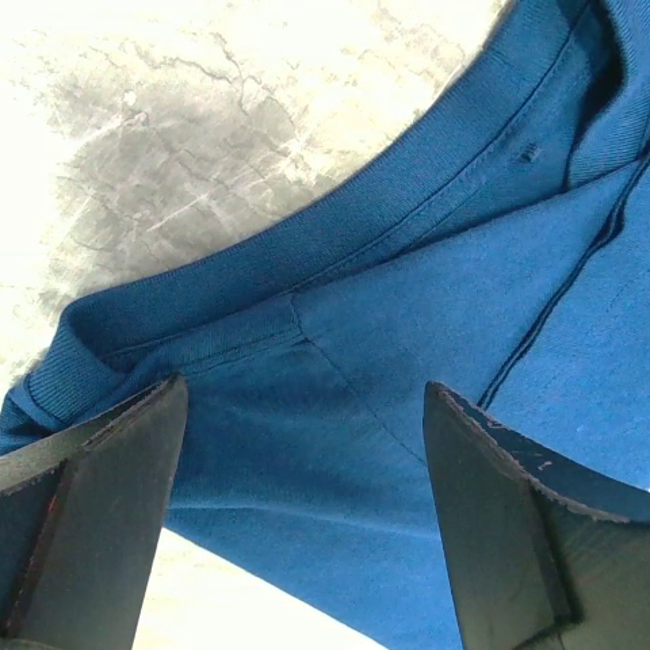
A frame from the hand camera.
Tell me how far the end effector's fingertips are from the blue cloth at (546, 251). 0.084 meters
